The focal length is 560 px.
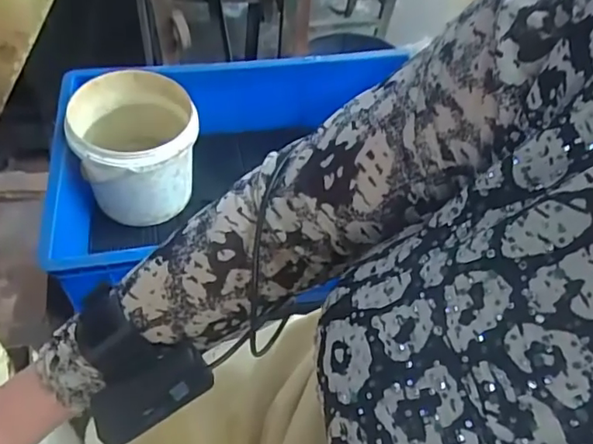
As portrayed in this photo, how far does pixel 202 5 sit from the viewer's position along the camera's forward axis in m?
2.046

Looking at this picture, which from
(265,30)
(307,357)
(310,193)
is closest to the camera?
(310,193)

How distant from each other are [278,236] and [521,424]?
0.177 meters

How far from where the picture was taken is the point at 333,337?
257 millimetres

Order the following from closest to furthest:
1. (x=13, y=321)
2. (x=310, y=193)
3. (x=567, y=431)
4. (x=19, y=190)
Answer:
(x=567, y=431) < (x=310, y=193) < (x=13, y=321) < (x=19, y=190)

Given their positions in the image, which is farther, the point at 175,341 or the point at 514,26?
the point at 175,341

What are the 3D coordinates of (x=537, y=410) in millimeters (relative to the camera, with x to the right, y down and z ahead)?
(82, 64, 191)

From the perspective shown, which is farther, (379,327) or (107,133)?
(107,133)

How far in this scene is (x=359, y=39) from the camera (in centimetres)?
211.5

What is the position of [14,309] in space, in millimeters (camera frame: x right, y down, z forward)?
(-730, 226, 1448)

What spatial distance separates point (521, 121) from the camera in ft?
0.755

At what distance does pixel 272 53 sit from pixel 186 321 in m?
2.322

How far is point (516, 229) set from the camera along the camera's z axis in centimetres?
20.5

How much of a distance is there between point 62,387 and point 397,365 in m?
0.231

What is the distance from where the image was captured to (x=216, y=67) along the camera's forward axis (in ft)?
2.710

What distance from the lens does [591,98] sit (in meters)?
0.201

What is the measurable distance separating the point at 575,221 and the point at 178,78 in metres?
0.713

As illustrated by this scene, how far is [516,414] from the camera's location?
0.194m

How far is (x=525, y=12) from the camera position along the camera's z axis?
0.702 feet

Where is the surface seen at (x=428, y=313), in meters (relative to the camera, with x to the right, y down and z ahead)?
(0.053, 0.037, 0.223)

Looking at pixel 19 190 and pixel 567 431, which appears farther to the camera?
pixel 19 190

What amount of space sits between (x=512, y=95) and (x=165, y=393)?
253 mm

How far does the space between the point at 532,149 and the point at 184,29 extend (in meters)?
1.356
